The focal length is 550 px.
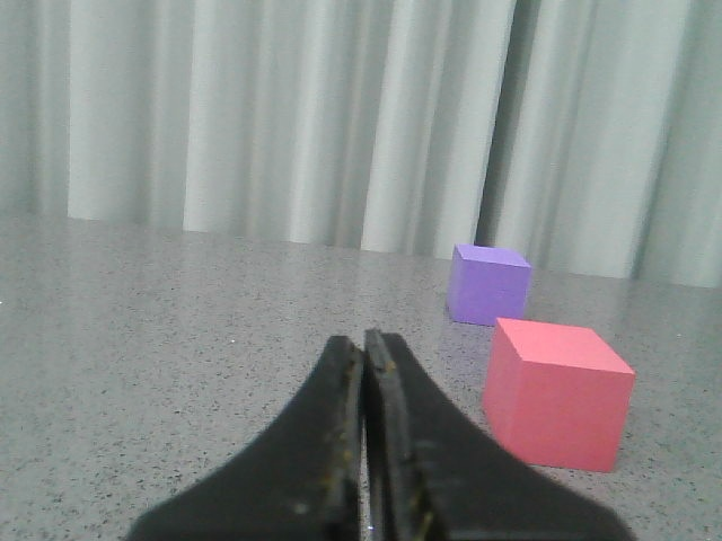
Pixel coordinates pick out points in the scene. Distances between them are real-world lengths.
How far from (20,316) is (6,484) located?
201mm

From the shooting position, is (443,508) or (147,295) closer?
(443,508)

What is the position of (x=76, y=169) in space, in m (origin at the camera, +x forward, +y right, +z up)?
(0.688, -0.352, 0.094)

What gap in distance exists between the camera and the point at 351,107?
0.71m

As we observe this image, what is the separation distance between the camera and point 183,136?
0.71 meters

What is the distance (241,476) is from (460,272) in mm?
442

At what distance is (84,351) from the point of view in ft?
1.22

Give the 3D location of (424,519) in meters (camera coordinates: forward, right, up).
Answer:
(0.062, 0.007, -0.031)

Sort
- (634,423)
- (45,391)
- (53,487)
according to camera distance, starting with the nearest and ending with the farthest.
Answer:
(53,487), (45,391), (634,423)

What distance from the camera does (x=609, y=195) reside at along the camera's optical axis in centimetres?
71.9

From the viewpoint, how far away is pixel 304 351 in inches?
16.09

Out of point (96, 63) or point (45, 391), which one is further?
point (96, 63)

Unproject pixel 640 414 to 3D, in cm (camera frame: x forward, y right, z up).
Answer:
(37.5, 18.7, -11.4)

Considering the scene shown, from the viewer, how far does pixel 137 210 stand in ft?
2.42

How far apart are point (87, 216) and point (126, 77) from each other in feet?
0.60

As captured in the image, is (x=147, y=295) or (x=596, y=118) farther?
(x=596, y=118)

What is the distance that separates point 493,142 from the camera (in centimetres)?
72.1

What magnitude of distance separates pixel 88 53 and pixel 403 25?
14.69 inches

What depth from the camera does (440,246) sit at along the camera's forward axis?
737mm

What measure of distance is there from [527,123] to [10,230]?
61.8 cm

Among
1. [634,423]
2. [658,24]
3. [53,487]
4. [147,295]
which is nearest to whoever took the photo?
[53,487]

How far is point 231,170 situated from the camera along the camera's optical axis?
0.72 m

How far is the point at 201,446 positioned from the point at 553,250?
1.945ft
